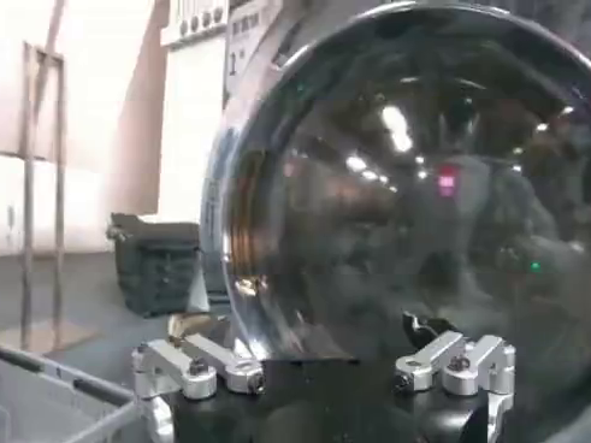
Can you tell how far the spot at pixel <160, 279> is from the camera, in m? 1.777 m from the camera.
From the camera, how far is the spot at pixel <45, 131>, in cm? Looks like 141.4 cm.
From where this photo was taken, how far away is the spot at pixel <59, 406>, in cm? About 70.2 cm from the camera.
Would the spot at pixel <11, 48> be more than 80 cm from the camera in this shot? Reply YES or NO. YES.
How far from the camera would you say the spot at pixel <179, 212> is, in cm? Around 202.9 cm.
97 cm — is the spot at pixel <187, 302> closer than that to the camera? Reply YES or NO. NO.
